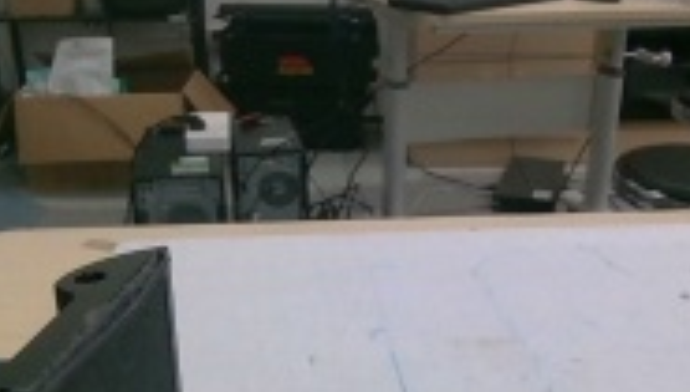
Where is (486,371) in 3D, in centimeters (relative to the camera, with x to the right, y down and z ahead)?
(5.5, 6.8, 30.8)

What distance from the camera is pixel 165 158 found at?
1587mm

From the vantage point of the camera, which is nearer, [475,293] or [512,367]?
[512,367]

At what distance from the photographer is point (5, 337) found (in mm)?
376

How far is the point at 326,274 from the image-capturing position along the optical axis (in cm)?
39.5

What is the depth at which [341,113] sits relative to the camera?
2835 millimetres

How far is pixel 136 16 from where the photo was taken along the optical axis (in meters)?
2.88

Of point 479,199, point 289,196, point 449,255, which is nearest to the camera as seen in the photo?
point 449,255

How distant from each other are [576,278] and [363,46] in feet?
7.95

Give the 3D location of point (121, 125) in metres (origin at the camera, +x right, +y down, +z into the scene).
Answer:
(-0.657, -0.204, 2.452)

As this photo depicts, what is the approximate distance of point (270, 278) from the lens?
15.34 inches

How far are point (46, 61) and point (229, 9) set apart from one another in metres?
0.69

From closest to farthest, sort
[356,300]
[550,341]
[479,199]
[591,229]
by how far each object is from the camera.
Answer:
[550,341]
[356,300]
[591,229]
[479,199]

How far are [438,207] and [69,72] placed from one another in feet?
3.87

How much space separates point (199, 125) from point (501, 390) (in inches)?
57.75

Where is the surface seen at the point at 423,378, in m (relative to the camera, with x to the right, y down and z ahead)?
(0.030, 0.070, 0.303)

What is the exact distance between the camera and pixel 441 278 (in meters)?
0.39

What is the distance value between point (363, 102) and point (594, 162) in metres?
0.98

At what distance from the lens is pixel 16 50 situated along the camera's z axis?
290.8 centimetres

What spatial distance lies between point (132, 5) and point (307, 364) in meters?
2.74

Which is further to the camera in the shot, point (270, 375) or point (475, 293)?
point (475, 293)

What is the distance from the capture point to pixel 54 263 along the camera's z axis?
457 millimetres

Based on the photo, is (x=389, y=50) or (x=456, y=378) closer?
(x=456, y=378)
